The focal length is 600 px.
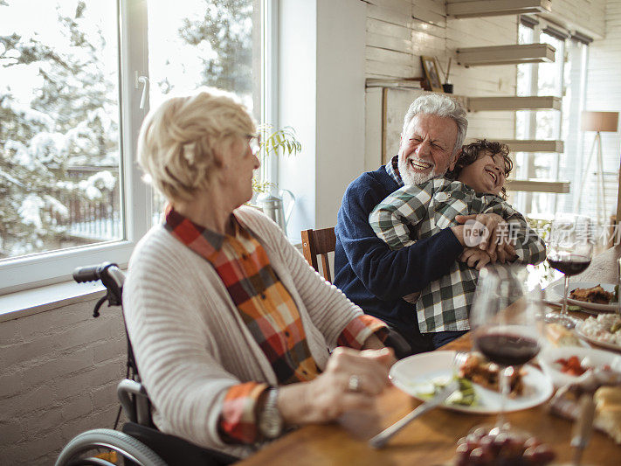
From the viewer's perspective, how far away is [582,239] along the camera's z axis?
4.77 feet

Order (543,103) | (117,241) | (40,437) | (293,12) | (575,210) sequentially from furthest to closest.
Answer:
(575,210) > (543,103) > (293,12) > (117,241) > (40,437)

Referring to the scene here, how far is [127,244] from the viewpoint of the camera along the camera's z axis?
2654 mm

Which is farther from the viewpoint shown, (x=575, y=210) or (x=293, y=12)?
(x=575, y=210)

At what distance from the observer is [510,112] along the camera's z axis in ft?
20.1

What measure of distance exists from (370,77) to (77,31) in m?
1.94

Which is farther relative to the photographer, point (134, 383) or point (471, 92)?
point (471, 92)

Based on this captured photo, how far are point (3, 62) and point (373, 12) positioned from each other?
2.38m

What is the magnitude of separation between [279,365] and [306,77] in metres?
2.38

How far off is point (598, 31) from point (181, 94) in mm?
8074

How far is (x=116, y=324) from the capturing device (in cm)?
230

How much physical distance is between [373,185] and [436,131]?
286 millimetres

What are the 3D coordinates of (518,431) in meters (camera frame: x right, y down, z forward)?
(0.31, 0.30, 0.90)

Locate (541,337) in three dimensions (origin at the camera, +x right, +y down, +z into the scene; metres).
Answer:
(0.34, 0.15, 0.88)

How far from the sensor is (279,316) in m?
1.37

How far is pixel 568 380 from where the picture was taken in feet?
3.51

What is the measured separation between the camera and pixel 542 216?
583 cm

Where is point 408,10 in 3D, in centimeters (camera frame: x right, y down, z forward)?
(69, -156, 418)

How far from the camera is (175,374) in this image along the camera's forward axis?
104 centimetres

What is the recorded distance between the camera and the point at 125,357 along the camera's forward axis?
92.1 inches

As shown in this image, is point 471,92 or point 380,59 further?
point 471,92

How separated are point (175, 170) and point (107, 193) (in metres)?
1.50

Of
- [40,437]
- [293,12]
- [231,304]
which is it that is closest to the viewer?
[231,304]
